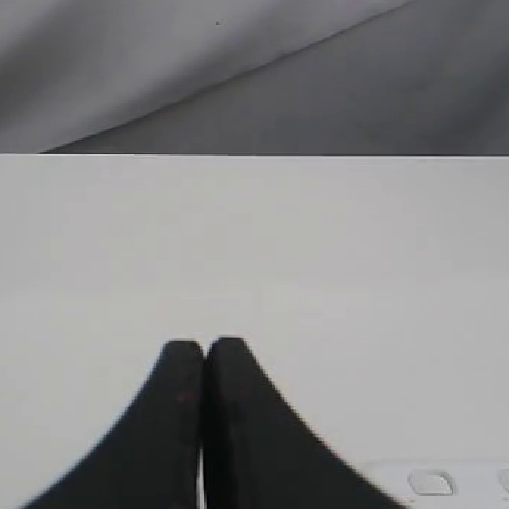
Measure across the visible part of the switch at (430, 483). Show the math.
Physical size ≈ 2.0 cm
Endpoints: (409, 483), (453, 483)
Apparent size = 453 − 409 = 44 px
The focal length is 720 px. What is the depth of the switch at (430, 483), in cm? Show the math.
Distance = focal length × physical size ÷ apparent size = 720 × 2.0 ÷ 44 = 32.7 cm
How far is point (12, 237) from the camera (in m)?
0.553
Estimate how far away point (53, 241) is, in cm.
55.0
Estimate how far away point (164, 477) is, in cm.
7.4
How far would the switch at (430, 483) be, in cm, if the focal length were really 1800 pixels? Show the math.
Distance = focal length × physical size ÷ apparent size = 1800 × 2.0 ÷ 44 = 81.8 cm
